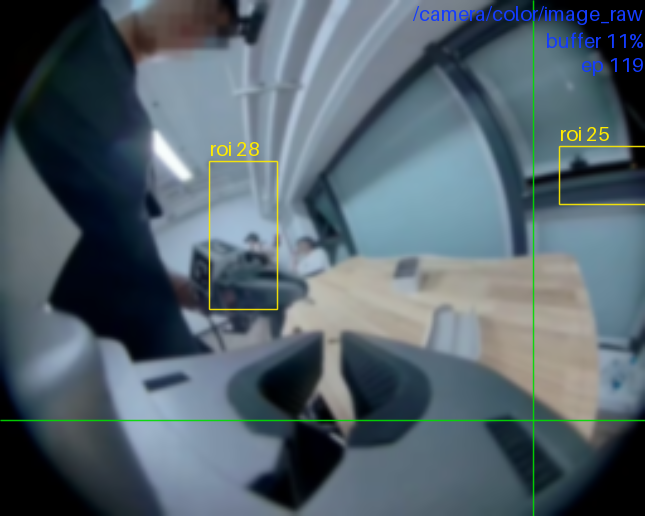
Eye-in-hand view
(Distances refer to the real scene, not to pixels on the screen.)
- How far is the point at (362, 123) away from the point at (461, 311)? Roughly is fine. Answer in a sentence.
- Measured in 3D, the distance from the point at (362, 123) to the point at (461, 311) is 1.41 metres.
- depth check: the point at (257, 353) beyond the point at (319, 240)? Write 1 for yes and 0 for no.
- 0
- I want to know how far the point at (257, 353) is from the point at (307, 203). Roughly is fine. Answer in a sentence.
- The 3D distance between the point at (257, 353) and the point at (307, 203) comes to 2.76 metres.
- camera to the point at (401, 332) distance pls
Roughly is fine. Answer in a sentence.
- The estimated depth of the point at (401, 332) from the camera is 0.34 metres.
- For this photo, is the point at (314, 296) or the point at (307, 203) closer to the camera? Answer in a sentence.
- Of the point at (307, 203) and the point at (314, 296), the one nearer the lens is the point at (314, 296).
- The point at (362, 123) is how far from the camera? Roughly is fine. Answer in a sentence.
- Looking through the camera, the point at (362, 123) is about 1.00 metres away.
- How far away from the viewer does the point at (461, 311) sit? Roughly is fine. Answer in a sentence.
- Relative to the camera, the point at (461, 311) sits at a depth of 0.30 metres.
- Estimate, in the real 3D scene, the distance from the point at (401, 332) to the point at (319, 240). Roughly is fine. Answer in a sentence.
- The estimated distance from the point at (319, 240) to the point at (401, 332) is 1.71 metres.
